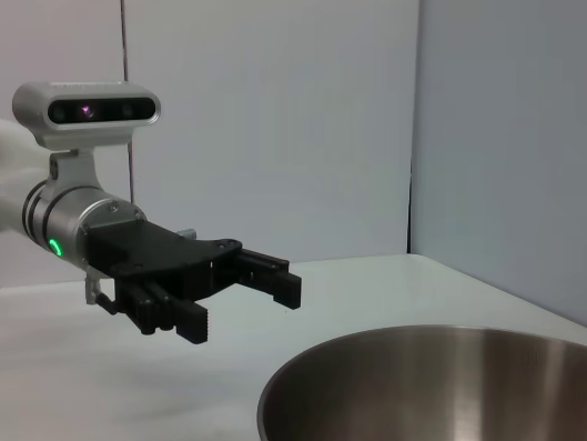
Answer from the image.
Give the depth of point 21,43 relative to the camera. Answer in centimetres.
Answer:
79 centimetres
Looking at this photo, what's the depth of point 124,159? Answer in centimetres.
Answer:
85 centimetres
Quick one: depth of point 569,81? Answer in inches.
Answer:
27 inches
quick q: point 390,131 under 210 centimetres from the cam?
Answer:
Yes
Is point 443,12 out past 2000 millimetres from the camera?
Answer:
No
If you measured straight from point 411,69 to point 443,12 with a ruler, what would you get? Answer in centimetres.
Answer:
9 centimetres
